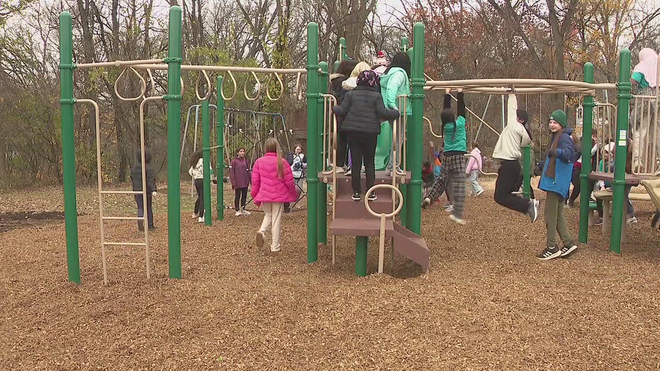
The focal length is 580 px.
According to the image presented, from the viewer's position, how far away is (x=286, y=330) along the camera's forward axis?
12.9 feet

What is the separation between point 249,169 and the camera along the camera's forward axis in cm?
1014

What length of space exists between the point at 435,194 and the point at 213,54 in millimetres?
11852

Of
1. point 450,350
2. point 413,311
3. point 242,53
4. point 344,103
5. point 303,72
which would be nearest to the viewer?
point 450,350

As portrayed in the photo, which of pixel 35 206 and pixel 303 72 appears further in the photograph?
pixel 35 206

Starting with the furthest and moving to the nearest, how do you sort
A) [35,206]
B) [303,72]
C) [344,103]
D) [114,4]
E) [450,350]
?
[114,4], [35,206], [303,72], [344,103], [450,350]

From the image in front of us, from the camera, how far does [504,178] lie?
21.4 feet

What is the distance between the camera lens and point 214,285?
5.02 meters

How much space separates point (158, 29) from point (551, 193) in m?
17.1

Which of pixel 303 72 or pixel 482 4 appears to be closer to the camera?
pixel 303 72

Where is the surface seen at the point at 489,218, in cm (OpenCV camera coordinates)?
(249, 52, 898)

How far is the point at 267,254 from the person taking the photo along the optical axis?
6.59 meters

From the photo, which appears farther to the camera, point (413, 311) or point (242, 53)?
point (242, 53)

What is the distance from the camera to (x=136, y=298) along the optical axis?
4.65 metres

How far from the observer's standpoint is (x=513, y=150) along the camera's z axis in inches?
253

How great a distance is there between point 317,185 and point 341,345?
2.62 m

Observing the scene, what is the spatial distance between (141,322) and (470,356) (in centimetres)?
230

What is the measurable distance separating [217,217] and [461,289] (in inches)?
223

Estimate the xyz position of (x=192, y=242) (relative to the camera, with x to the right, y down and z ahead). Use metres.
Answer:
(-1.77, 0.73, 7.41)

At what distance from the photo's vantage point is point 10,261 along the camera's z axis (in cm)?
637

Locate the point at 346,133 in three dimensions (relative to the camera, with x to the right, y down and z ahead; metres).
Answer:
(0.15, -0.49, 5.37)

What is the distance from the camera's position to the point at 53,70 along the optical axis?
61.5 ft

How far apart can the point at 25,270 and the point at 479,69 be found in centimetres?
1564
